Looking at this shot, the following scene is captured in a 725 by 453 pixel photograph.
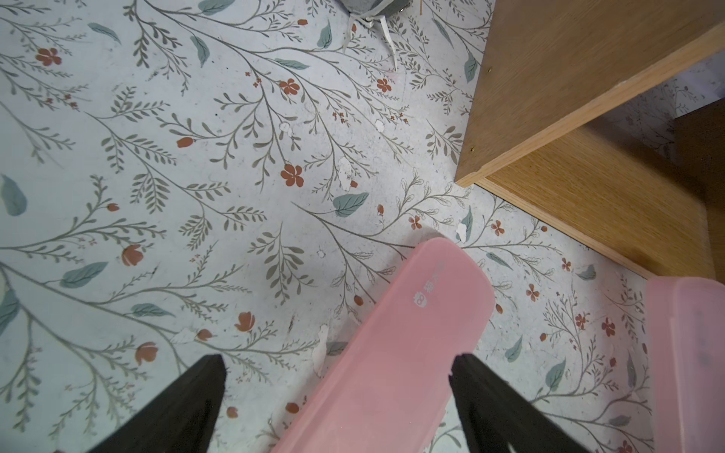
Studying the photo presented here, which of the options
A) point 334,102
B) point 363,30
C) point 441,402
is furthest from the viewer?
point 363,30

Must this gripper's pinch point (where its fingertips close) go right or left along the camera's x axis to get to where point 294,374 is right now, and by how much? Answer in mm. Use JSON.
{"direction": "left", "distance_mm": 33}

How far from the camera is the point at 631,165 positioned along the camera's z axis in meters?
0.271

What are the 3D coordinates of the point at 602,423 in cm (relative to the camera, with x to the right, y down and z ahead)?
(21.7, 15.7, 21.3)

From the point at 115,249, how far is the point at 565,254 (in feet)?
1.212

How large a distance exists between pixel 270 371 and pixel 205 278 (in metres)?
0.070

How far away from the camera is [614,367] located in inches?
9.04

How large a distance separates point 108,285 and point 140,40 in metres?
0.169

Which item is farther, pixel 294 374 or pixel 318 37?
pixel 318 37

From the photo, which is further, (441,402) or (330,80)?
(330,80)

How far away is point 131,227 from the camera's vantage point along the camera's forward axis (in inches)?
6.37

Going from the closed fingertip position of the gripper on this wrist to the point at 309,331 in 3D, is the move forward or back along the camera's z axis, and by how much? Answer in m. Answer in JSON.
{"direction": "forward", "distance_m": 0.079}

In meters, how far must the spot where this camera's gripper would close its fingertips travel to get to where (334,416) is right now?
0.098

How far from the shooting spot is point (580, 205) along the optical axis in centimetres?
24.0

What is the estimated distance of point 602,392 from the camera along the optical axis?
0.723ft

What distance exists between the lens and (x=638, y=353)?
240mm

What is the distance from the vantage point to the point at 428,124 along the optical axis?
243mm

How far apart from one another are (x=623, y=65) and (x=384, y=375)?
210mm

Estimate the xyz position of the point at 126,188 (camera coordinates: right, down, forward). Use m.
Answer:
(-0.143, -0.022, 0.166)

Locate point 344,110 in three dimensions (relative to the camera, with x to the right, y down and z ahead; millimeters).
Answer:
(0, -94, 223)

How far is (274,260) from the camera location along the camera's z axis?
0.588 ft

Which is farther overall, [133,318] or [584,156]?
[584,156]

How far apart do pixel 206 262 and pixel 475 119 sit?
0.843 feet

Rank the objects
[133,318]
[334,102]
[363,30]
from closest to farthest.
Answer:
1. [133,318]
2. [334,102]
3. [363,30]

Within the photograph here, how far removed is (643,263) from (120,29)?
491 millimetres

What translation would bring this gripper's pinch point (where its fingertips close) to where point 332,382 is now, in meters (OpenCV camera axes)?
(-0.009, 0.048, 0.072)

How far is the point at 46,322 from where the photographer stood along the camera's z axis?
141mm
